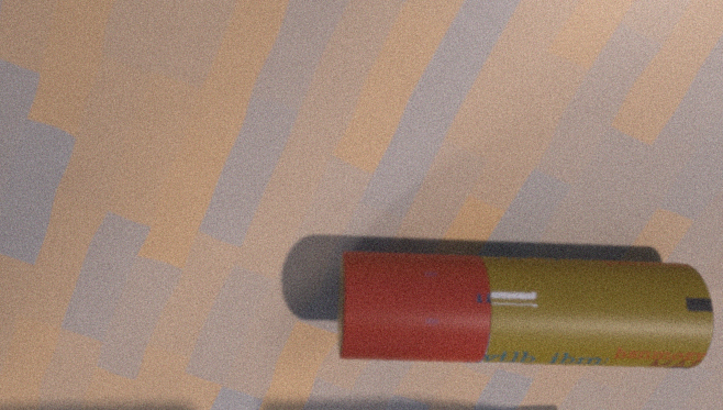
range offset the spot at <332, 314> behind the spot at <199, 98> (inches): 1
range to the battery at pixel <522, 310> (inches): 5
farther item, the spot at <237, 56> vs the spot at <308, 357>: spot at <308, 357>
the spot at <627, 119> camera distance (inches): 5
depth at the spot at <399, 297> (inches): 5
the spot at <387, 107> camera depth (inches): 5
